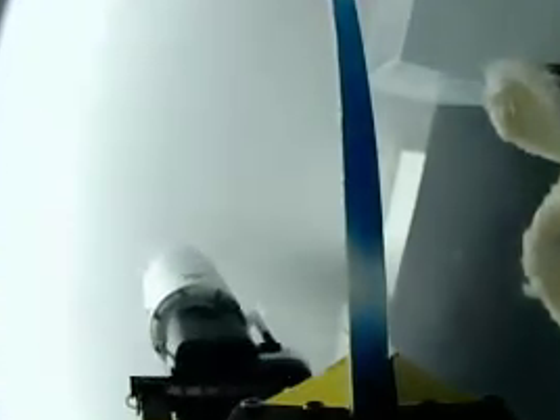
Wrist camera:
Between point <86, 65> and point <444, 99>, what's closest to the camera? Point <444, 99>
Tell me how far into the scene point <126, 170> sits, measured from the camera. Around 162.7 cm
How far into the scene is point <412, 28>, counting from the camera? Around 30.0 cm
